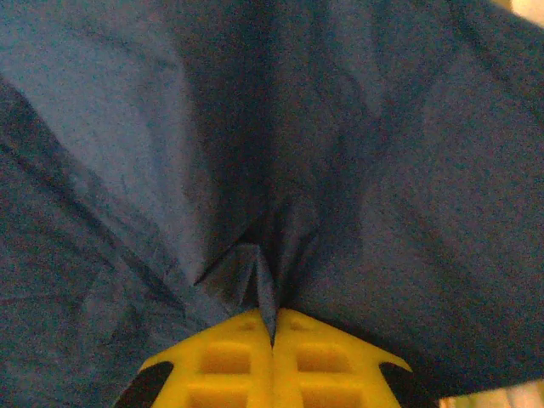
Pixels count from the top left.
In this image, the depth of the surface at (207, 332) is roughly 7.6 centimeters.
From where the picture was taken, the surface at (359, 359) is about 6.5 centimeters away.
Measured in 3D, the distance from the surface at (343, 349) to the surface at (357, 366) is 0.6 centimeters.
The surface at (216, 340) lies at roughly 7.2 centimeters from the camera.
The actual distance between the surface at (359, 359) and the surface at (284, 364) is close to 1.5 centimeters.
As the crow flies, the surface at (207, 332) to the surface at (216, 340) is 0.4 centimeters.
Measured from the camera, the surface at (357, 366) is 6.3 centimeters away.
